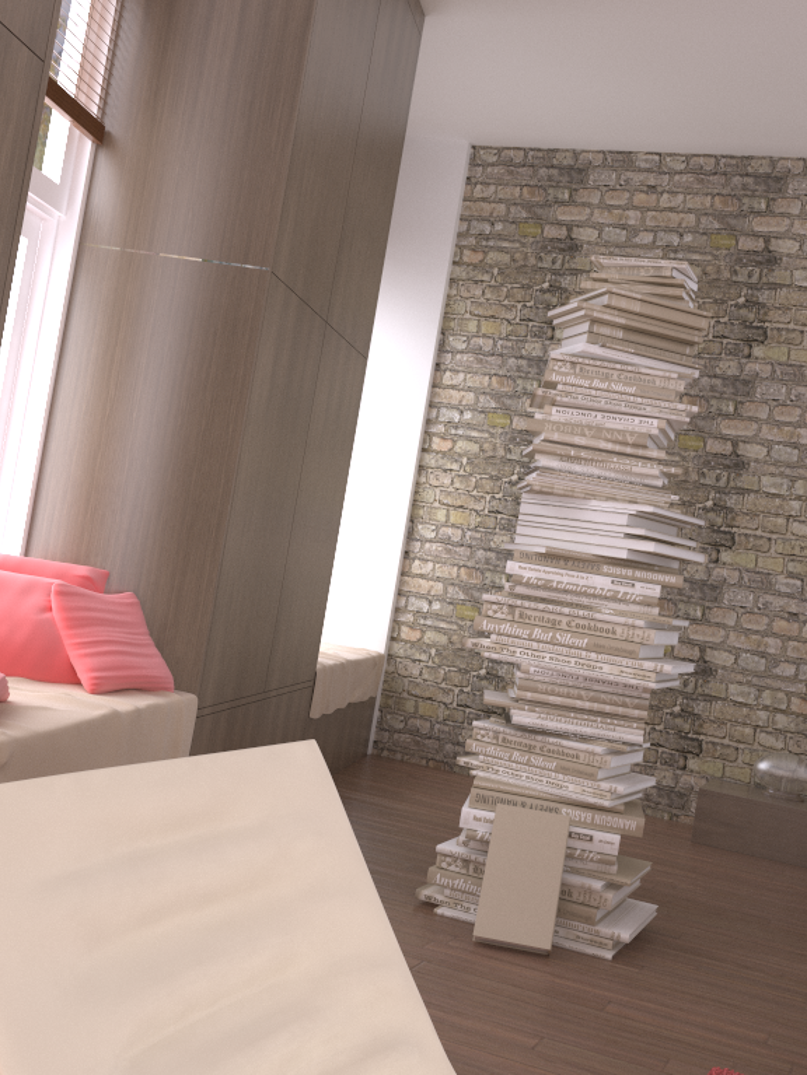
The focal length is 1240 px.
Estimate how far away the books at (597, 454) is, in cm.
394.3
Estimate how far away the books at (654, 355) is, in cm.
394.9
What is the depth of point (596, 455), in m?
3.93
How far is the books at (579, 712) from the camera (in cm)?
389.4
